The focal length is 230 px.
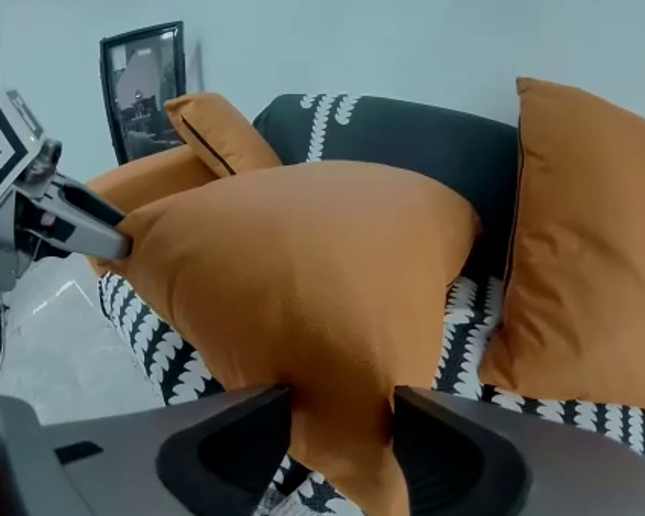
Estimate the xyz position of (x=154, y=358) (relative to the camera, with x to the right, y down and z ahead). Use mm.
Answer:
(-245, 139, 276)

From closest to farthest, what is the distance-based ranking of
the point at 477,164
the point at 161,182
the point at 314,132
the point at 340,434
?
the point at 340,434 → the point at 477,164 → the point at 161,182 → the point at 314,132

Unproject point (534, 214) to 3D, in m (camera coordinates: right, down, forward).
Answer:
(0.288, -0.065, 0.238)

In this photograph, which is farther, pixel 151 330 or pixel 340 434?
pixel 151 330

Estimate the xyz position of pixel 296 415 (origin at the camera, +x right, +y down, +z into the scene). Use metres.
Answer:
(-0.014, 0.074, 0.095)

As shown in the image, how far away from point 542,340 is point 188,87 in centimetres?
158.0

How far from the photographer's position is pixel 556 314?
0.188m

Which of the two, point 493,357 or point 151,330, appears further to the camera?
point 151,330

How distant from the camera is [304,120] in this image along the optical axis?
591 millimetres

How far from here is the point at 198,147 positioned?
47.8 cm

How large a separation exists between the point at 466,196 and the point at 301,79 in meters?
0.594

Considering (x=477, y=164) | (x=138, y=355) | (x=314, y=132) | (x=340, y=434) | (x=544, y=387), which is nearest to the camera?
(x=340, y=434)

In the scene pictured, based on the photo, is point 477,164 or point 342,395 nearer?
point 342,395

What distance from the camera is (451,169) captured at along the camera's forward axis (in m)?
0.414

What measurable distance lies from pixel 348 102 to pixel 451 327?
55.7 cm

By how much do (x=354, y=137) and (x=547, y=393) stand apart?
23.95 inches

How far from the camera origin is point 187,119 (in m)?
0.429

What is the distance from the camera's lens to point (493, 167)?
0.369m

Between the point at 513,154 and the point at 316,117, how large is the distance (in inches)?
18.83

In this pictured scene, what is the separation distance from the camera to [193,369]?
0.846 ft

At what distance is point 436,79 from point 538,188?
0.359m

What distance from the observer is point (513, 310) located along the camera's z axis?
0.238 m

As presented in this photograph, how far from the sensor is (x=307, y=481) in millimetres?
163
